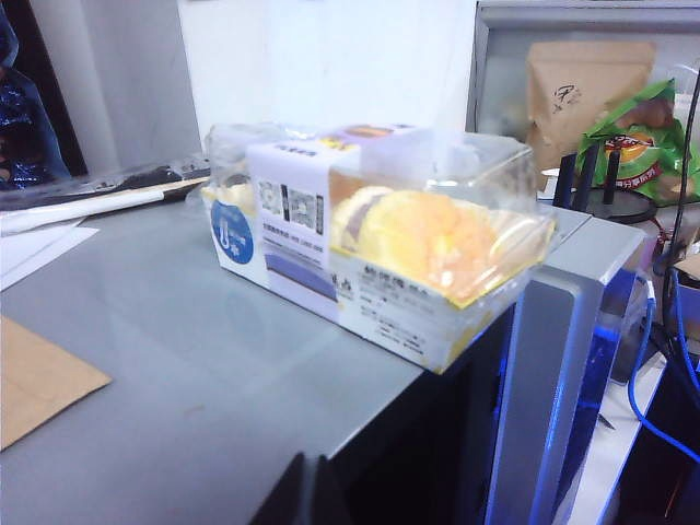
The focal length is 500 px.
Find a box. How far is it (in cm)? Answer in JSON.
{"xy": [358, 223], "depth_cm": 16.7}
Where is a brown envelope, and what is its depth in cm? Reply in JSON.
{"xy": [45, 377], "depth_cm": 16.3}
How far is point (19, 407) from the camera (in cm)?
15.1
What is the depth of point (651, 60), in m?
0.825
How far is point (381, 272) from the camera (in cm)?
16.0
